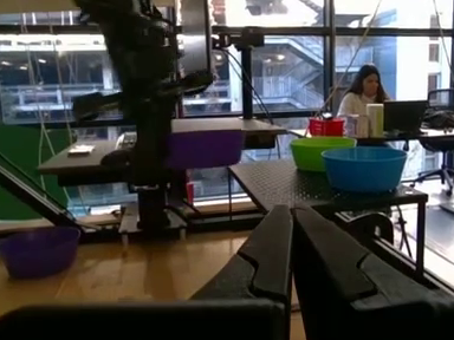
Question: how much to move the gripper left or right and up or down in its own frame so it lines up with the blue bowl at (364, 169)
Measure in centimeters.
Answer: right: 12.7 cm; down: 13.5 cm

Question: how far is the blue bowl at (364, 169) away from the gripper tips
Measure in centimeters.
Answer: roughly 40.8 cm

